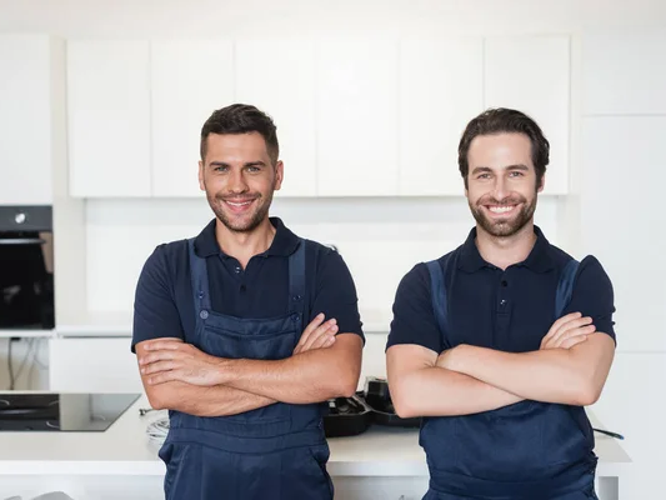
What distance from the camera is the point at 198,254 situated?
6.09 ft

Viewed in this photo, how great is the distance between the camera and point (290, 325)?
1.81m

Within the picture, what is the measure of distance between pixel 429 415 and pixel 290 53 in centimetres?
248

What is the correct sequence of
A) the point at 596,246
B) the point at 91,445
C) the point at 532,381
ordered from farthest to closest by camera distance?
the point at 596,246 → the point at 91,445 → the point at 532,381

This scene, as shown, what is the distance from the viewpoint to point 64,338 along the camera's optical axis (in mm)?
3753

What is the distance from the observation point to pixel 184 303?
1.81m

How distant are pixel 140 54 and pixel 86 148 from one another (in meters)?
0.51

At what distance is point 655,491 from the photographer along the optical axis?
3.67m

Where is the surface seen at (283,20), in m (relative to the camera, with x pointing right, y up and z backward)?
(-0.26, 1.18, -4.15)

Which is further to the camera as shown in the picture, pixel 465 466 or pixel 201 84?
pixel 201 84

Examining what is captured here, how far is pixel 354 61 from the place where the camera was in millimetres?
3783

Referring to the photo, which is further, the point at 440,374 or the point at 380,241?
the point at 380,241

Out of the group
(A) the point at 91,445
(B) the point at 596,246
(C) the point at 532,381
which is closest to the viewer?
(C) the point at 532,381

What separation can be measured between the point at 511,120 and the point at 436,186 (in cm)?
210

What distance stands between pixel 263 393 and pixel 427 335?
372 millimetres

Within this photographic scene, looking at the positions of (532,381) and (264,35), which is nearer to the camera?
(532,381)

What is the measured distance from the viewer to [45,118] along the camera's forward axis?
369 cm

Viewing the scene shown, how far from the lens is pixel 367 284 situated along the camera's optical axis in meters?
4.21

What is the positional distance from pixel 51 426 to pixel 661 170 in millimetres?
2752

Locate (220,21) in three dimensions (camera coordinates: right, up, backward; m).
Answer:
(-0.58, 1.18, -4.17)

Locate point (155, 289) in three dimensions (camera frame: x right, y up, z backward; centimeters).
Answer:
(-40, -9, -182)

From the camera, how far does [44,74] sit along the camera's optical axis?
3678 millimetres

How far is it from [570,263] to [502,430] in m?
0.39
